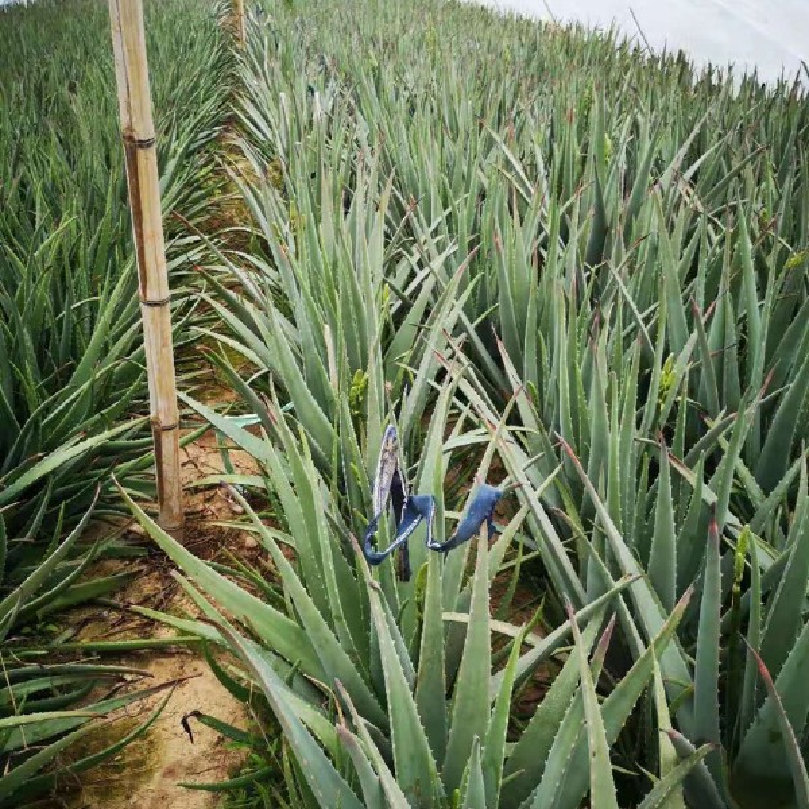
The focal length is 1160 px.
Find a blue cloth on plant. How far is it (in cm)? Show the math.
Location: (418, 508)
Opposite edges: (374, 495), (494, 531)
Apparent span = √((494 - 374)² + (531 - 495)²) = 125 px
Physical span ≈ 18.4 cm
Distance from the camera = focal length · physical span / apparent span = 1160 · 18.4 / 125 = 170.8 cm
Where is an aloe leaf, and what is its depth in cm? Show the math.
Location: (708, 653)
Opposite edges: (713, 518), (713, 777)
Apparent span = 777 - 518 = 259 px
Physical span ≈ 37.2 cm
Distance from the camera = focal length · physical span / apparent span = 1160 · 37.2 / 259 = 166.6 cm
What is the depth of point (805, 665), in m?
1.622
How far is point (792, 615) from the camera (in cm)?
172.1
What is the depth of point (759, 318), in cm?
250.6
